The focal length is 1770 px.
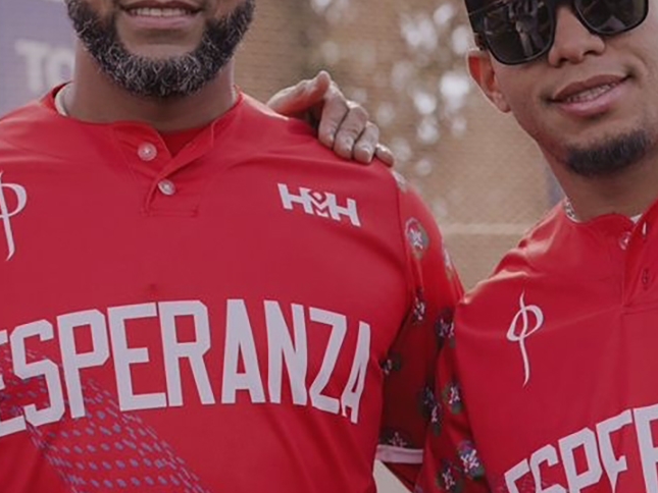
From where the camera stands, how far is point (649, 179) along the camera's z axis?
2489mm

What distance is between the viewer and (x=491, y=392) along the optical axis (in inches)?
96.0

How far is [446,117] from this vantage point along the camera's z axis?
7759 mm

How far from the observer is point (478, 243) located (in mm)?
5804

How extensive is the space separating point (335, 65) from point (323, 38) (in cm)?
14

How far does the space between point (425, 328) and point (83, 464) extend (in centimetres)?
60

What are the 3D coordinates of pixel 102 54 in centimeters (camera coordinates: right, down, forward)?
(-32, -27, 247)

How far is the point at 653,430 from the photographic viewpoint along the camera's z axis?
2237mm

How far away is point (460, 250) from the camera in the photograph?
6070 mm

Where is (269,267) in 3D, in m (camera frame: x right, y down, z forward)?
(-0.08, 0.03, 2.37)

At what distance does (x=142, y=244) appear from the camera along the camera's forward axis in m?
2.35

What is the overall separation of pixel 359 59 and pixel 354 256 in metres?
5.90

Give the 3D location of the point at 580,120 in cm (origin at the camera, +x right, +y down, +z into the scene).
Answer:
(34, -17, 246)

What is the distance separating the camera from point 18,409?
2271 mm

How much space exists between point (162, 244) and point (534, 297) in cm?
52

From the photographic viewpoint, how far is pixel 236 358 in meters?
2.29

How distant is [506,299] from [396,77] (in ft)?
19.5
